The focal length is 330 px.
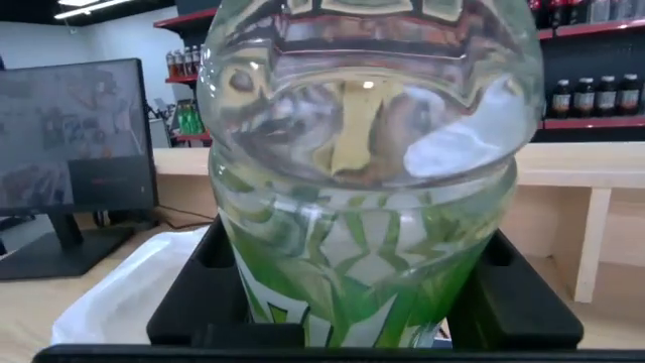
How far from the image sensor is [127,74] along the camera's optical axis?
1.998 ft

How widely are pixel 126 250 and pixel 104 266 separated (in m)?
0.057

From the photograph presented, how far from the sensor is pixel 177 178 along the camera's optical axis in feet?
2.455

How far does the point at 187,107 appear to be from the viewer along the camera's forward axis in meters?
2.231

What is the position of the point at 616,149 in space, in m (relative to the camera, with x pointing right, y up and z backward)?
(0.369, 0.039, -0.408)

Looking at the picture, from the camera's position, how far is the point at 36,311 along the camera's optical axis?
0.527m

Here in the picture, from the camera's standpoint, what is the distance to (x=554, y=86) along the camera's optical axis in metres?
1.664

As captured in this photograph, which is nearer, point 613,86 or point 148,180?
point 148,180

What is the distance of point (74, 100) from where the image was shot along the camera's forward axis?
2.043ft

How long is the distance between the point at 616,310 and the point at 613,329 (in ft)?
0.121

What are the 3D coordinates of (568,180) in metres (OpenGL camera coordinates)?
(0.286, 0.000, -0.376)

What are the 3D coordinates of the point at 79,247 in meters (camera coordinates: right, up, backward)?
(-0.512, -0.141, -0.699)

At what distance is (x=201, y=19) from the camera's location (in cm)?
200.3

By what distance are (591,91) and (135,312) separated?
192.4 centimetres

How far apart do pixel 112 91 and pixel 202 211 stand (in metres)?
0.302

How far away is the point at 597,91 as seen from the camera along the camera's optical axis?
1.492m

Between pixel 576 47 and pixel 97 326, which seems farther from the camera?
pixel 576 47

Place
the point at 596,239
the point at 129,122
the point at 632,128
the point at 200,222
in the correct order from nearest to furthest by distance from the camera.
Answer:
the point at 596,239, the point at 129,122, the point at 200,222, the point at 632,128

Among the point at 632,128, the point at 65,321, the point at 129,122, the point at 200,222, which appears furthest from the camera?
the point at 632,128

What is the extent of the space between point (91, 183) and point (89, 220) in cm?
21.1

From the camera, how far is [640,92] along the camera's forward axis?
141.2 centimetres

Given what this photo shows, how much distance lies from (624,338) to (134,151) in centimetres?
76.6

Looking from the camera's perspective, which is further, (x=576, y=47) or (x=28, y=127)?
(x=576, y=47)
